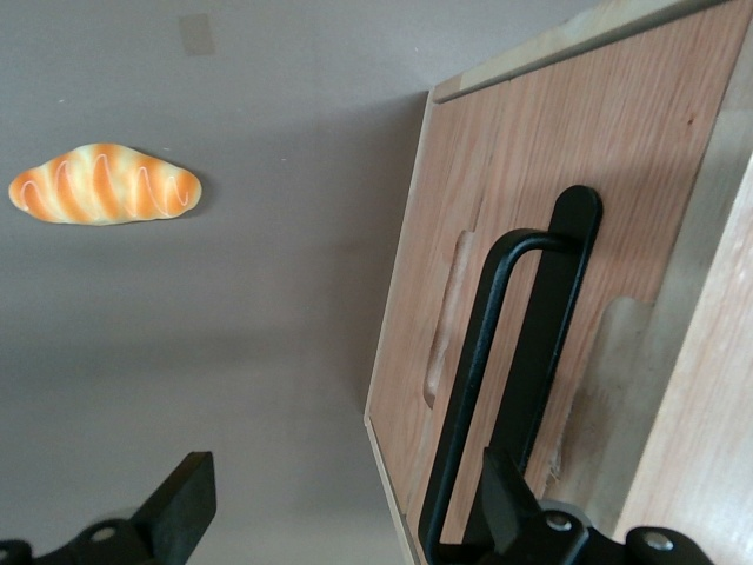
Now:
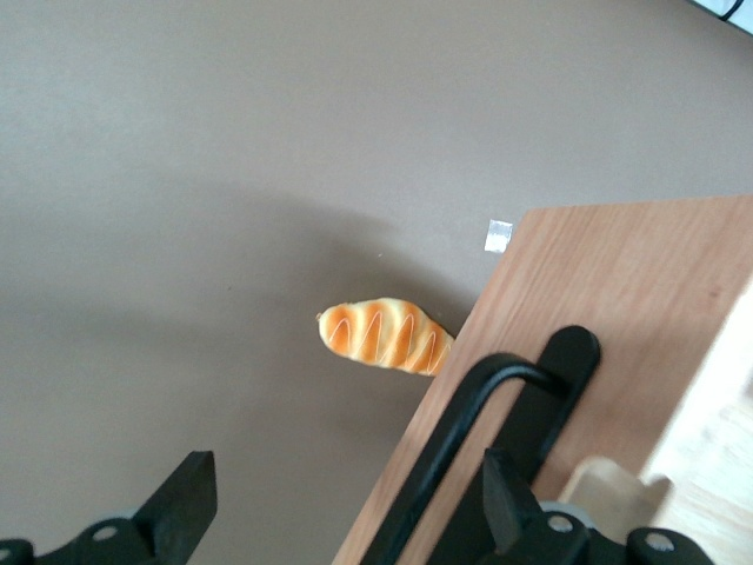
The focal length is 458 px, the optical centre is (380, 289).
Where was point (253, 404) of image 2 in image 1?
[7, 302]
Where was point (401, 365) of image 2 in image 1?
[122, 214]
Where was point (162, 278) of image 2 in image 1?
out of view
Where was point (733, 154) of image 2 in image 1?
out of view
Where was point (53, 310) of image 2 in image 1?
out of view
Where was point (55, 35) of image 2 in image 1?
out of view
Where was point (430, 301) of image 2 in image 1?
[147, 136]
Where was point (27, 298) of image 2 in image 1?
out of view
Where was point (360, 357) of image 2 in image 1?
[70, 218]
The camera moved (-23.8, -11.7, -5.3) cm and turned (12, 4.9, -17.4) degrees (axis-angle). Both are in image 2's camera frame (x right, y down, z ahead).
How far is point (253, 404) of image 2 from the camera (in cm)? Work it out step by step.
Same point in image 1: (7, 302)
Lens distortion: small
Without the rotation = (7, 302) rotated by (-12, -4.9, 17.4) degrees = (-64, 274)
Disparity in x = -64 - 253 = -317 px
Pixels from centre = -64 - 380 = -444 px
Depth = (focal length · move right - pixels from centre · move ahead) / disparity = (458 · (-23.8) - (-444) · (-5.3)) / (-317) = (-10900.4 - 2353.2) / (-317) = -13253.6 / (-317) = 41.8 cm
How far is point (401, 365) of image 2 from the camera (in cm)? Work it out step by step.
Same point in image 1: (122, 214)
Lens distortion: small
Without the rotation = (122, 214) rotated by (-12, -4.9, 17.4) degrees = (98, 227)
Disparity in x = 98 - 401 = -303 px
Pixels from centre = 98 - 380 = -282 px
Depth = (focal length · move right - pixels from centre · move ahead) / disparity = (458 · (-23.8) - (-282) · (-5.3)) / (-303) = (-10900.4 - 1494.6) / (-303) = -12395 / (-303) = 40.9 cm
